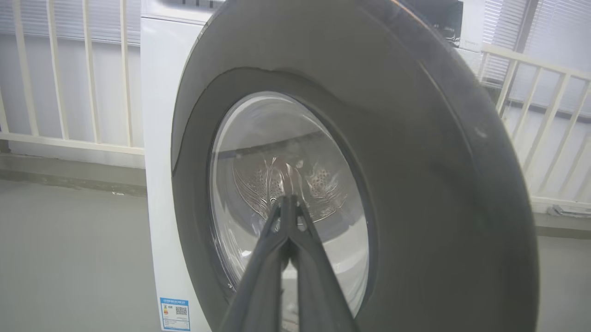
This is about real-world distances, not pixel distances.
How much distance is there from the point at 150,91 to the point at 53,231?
2.940 ft

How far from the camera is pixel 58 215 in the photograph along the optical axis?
90.9 centimetres

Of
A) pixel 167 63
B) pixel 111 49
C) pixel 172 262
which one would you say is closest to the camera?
pixel 167 63

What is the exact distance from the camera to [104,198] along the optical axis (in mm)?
1085

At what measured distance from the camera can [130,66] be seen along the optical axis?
3.310 feet

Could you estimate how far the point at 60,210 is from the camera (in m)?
0.943

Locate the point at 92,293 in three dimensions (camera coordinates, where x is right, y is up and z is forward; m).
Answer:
(-0.570, -0.374, 0.616)

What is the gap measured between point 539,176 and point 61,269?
82.05 inches

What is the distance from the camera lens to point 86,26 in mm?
947

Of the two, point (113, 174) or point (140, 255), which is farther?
point (113, 174)

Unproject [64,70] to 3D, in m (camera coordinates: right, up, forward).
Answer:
(-1.062, 0.422, 1.001)

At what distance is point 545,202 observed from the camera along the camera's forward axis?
3.868 ft

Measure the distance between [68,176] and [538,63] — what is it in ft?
7.427

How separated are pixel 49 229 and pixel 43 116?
2.049 feet

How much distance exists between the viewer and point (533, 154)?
110.0cm

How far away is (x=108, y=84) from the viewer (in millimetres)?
1033

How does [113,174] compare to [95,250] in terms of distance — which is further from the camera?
[113,174]

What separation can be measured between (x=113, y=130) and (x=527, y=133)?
2.066m

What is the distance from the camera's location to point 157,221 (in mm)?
444

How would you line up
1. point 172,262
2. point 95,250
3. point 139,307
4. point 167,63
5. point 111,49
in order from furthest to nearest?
1. point 111,49
2. point 95,250
3. point 139,307
4. point 172,262
5. point 167,63

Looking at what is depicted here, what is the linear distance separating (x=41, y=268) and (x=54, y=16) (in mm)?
1046

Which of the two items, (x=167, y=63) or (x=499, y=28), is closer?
(x=167, y=63)

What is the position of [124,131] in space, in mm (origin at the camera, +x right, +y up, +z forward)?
(-841, 148, 1112)
